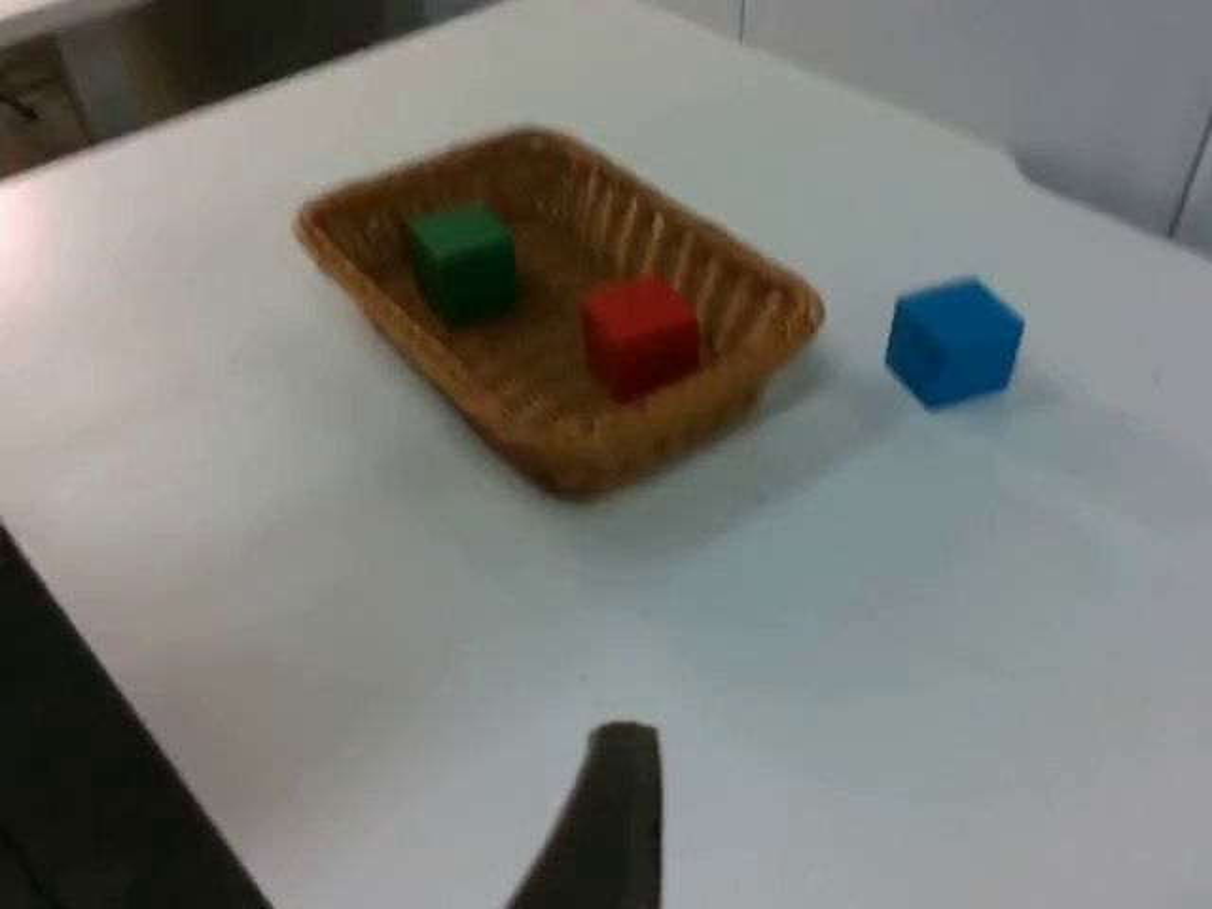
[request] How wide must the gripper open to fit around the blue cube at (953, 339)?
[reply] Maybe 3.0 inches.
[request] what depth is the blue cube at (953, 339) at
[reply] The depth is 23.9 inches.
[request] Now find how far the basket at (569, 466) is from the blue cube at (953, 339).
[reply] My estimate is 8.5 inches.
